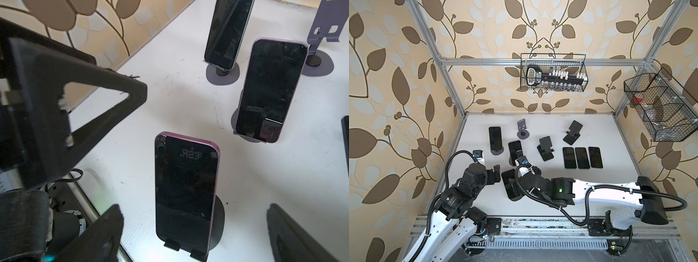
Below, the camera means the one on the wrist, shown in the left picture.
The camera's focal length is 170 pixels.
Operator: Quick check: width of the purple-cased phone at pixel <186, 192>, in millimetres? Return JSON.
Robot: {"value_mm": 71}
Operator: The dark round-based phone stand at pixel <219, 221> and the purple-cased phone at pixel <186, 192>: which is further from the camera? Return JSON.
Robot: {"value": "dark round-based phone stand"}
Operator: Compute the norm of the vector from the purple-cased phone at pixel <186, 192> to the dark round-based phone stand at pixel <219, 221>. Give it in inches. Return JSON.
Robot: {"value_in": 4.7}
